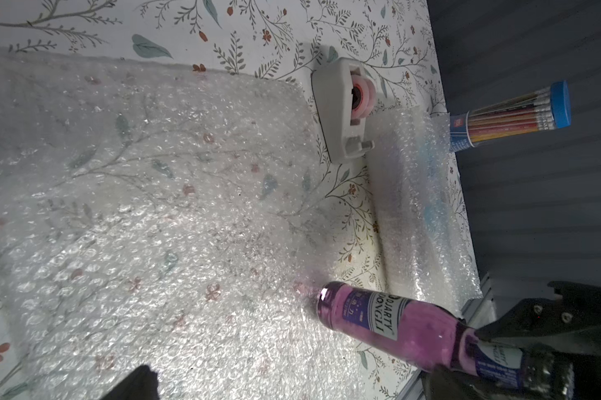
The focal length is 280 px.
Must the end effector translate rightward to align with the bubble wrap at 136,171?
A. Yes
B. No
B.
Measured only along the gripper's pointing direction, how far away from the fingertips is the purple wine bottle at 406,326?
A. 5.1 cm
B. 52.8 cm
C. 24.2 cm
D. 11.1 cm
D.
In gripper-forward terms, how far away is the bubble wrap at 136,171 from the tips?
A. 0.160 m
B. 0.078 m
A.
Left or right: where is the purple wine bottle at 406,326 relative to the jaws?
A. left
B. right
B.
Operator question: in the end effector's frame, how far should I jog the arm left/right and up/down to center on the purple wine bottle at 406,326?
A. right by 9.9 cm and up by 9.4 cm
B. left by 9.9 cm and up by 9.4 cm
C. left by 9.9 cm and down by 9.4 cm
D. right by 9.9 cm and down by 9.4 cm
D.
